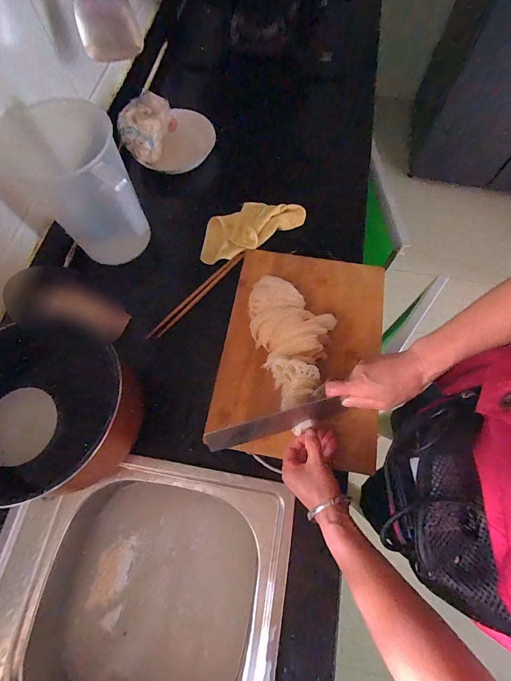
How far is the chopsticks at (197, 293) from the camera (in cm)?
58.1
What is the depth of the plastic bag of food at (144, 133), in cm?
65.7
